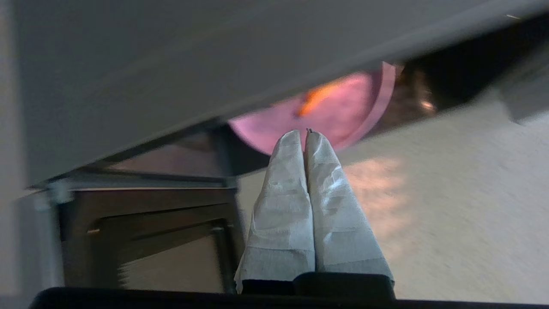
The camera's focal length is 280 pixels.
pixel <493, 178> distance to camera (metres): 0.328
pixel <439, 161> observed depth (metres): 0.346
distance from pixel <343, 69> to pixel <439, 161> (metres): 0.299
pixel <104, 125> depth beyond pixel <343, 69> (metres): 0.032
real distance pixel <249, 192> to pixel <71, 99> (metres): 0.298
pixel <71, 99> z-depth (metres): 0.151
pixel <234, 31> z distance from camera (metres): 0.124
